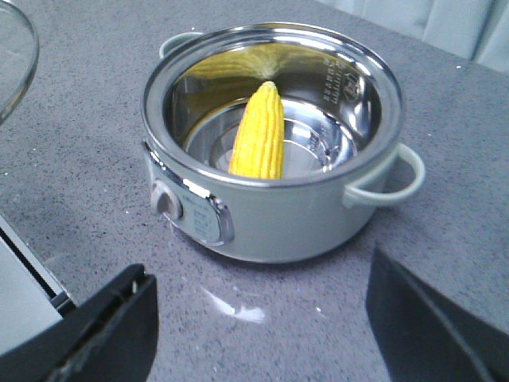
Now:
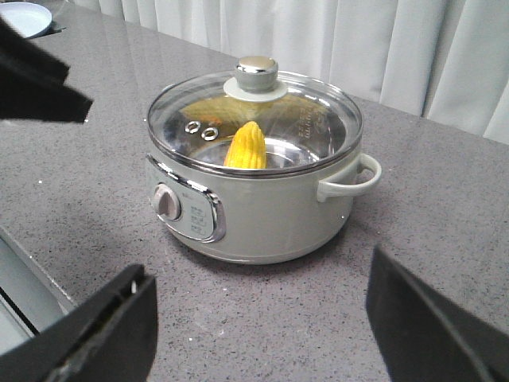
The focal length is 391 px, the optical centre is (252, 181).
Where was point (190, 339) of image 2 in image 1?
[197, 348]
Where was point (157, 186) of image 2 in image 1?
[155, 182]
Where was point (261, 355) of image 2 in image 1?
[272, 369]
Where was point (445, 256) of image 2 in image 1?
[486, 251]
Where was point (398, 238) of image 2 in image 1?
[433, 226]
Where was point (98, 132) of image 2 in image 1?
[96, 83]
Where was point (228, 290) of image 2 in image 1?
[239, 289]
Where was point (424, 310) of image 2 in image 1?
on the gripper
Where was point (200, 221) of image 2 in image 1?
[205, 226]
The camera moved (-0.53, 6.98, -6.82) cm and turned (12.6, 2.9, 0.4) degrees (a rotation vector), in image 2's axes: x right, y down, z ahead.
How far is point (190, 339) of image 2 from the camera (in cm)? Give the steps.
Same point in image 1: (197, 348)
Lens distortion: small
With the camera's turn undone = (197, 348) rotated by (-12.6, -2.9, -0.4) degrees = (169, 465)
Parallax in y = 465 − 339 = 126 px
Pixels from centre = 465 − 181 = 284 px
Depth = (focal length × move down − pixels from centre × move ahead) ÷ parallax = (391 × 6.98 − 284 × (-6.82)) ÷ 126 = (2729.18 − (-1936.88)) ÷ 126 = 4666.06 ÷ 126 = 37.0 cm
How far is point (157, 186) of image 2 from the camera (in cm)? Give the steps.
Same point in image 1: (155, 182)
Lens distortion: small
With the camera's turn undone = (155, 182) rotated by (-12.6, -2.9, -0.4) degrees = (131, 271)
Parallax in y = 271 − 186 = 85 px
Pixels from centre = 271 − 181 = 90 px
Depth = (focal length × move down − pixels from centre × move ahead) ÷ parallax = (391 × 6.98 − 90 × (-6.82)) ÷ 85 = (2729.18 − (-613.8)) ÷ 85 = 3342.98 ÷ 85 = 39.3 cm
